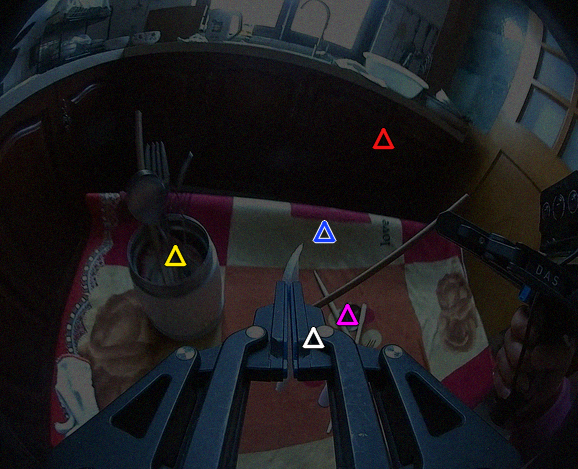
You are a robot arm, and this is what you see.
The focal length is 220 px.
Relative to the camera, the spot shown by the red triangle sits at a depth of 918 millimetres.
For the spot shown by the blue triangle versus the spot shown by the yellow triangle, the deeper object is the spot shown by the blue triangle.
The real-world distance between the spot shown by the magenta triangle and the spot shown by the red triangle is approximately 919 millimetres.
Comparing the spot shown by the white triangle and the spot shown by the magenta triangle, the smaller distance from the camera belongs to the spot shown by the white triangle.
